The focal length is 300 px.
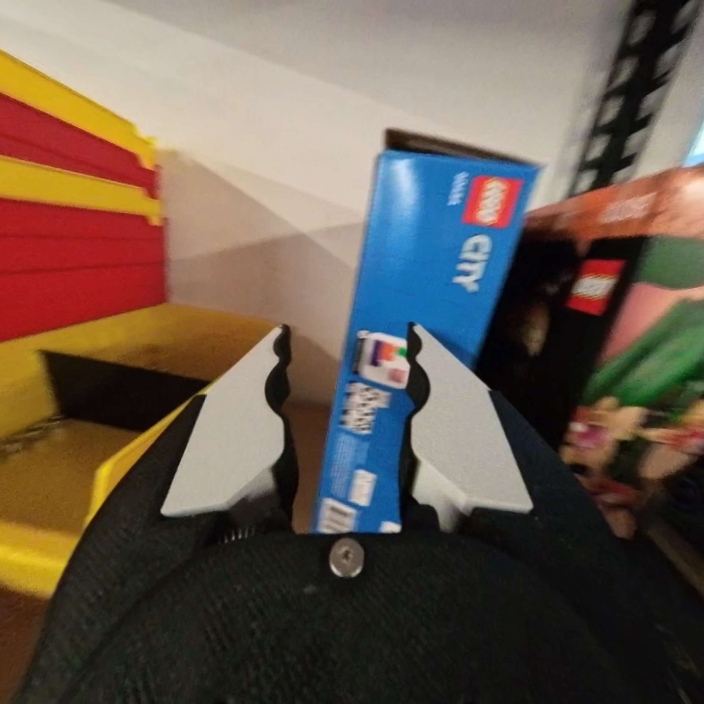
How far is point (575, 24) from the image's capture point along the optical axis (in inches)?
10.89

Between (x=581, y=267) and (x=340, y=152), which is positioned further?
(x=340, y=152)

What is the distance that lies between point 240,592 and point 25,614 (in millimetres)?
228

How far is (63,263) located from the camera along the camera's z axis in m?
0.256

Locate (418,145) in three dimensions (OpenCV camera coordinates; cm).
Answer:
(4.5, -14.1, 20.1)

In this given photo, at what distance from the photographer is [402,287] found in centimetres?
14.8

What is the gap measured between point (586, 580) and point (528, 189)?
14.0cm

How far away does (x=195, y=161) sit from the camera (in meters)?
0.353

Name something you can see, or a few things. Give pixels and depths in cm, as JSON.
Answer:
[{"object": "yellow bin", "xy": [114, 400], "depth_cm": 29.5}, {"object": "blue box", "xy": [430, 289], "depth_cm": 14.7}]

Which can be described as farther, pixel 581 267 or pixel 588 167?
pixel 588 167

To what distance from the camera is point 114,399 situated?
11.60 inches

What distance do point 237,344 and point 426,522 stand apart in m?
0.395

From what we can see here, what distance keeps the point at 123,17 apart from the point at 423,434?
1.705 ft

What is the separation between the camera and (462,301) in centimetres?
14.6

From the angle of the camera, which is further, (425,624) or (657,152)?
(657,152)

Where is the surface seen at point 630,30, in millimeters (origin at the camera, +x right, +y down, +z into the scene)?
(249, -287, 264)

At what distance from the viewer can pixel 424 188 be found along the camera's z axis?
5.35 inches

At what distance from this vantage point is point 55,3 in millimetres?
319
